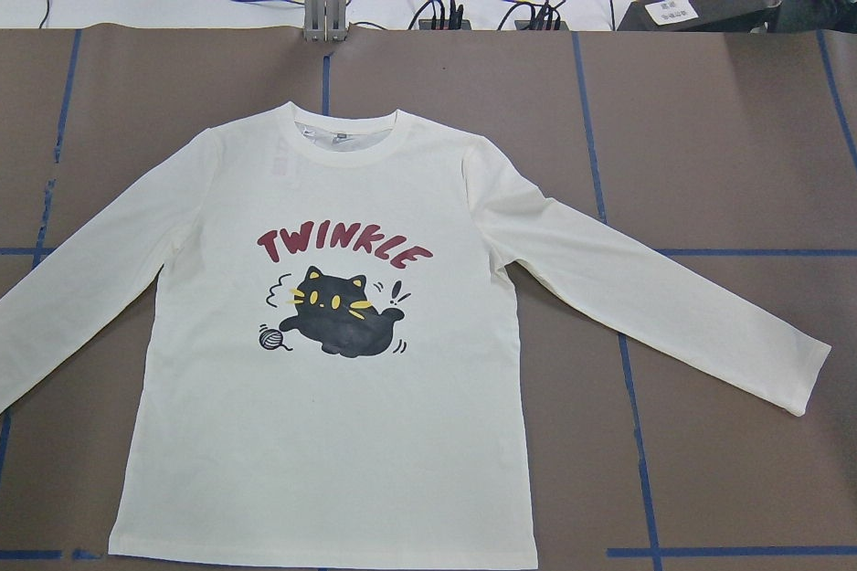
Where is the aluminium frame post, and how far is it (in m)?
(324, 20), 0.991 m
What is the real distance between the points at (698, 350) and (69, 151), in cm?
93.0
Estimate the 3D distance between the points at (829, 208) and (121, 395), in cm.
103.3
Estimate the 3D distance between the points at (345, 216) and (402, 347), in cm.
21.3
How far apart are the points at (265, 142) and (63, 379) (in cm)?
44.6
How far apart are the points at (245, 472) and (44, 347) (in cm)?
31.5
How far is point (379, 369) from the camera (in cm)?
82.7
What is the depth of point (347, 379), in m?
0.82
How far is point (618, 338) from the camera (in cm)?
85.6
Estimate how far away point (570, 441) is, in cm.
80.8
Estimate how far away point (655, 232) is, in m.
0.91
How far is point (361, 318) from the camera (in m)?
0.86
